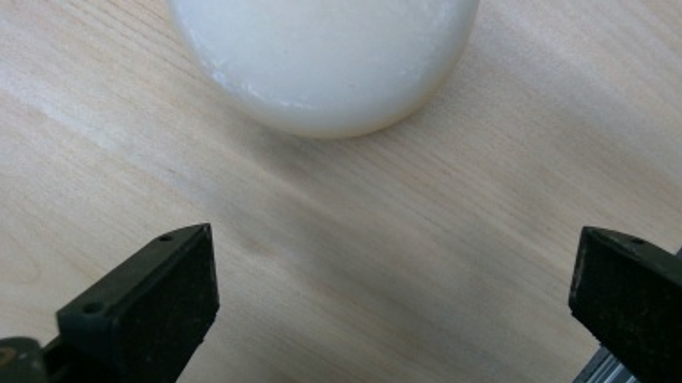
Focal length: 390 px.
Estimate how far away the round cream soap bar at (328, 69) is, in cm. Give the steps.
True span ≈ 5.0 cm
Edge pixels: (206, 69), (450, 69)
Apparent span = 450 - 206 = 244 px
Distance = focal length × true span / apparent span = 390 × 5.0 / 244 = 8.0 cm
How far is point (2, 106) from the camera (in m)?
0.115
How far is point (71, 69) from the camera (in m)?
0.112
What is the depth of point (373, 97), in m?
0.078
